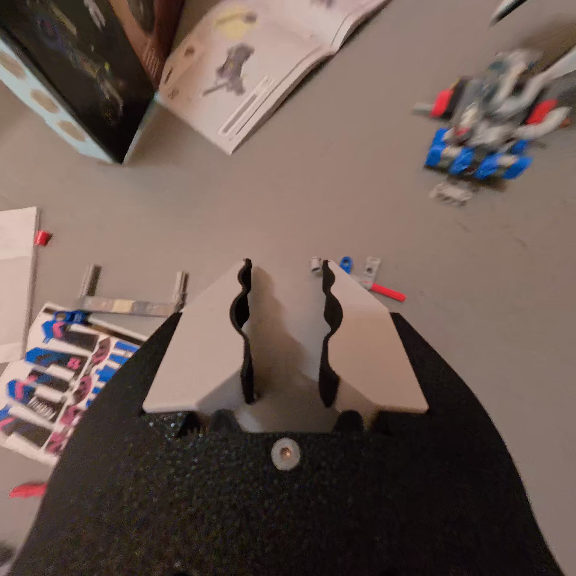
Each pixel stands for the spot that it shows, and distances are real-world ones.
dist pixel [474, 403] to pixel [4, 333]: 0.241 m
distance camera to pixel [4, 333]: 0.150 m
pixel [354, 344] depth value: 0.081 m
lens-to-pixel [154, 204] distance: 0.175 m
